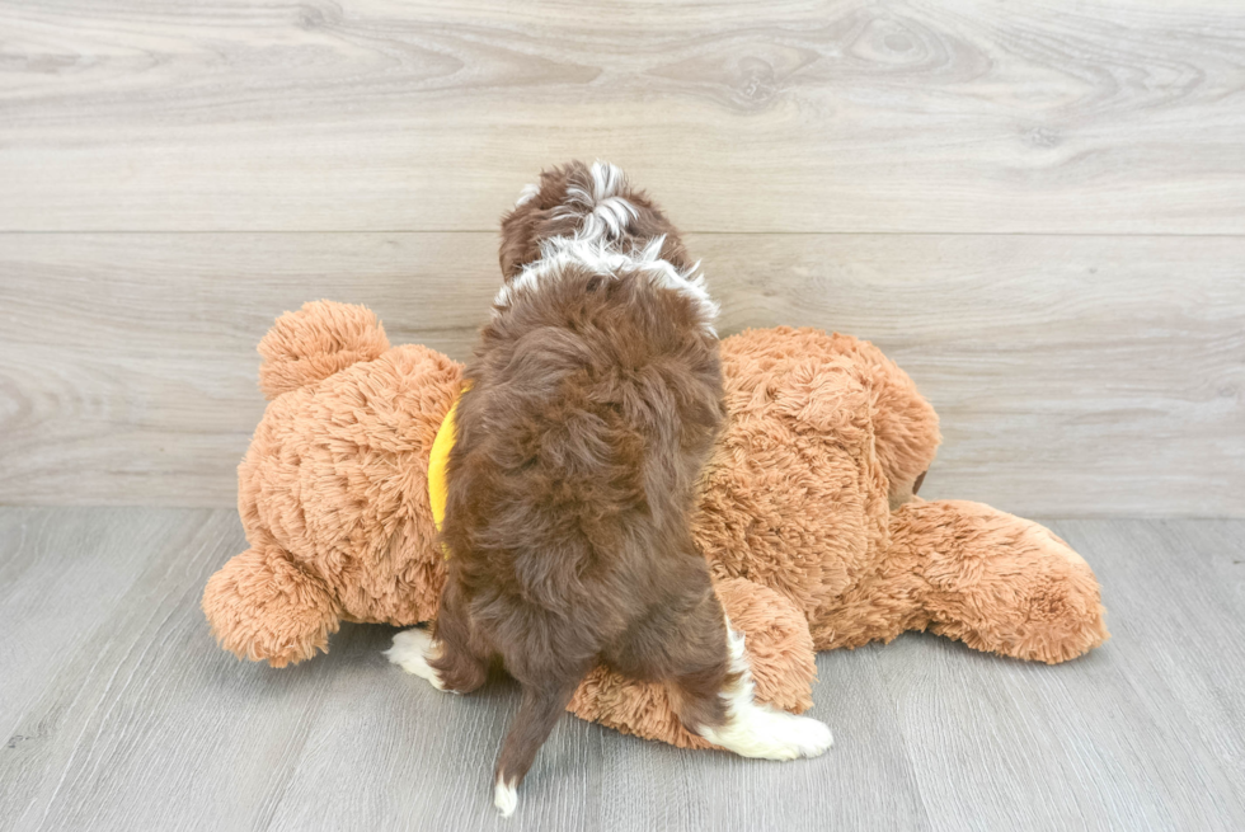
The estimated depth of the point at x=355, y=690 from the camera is 0.710m.
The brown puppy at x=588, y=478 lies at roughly 0.587m from the camera.
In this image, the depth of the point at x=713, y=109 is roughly 0.759m.
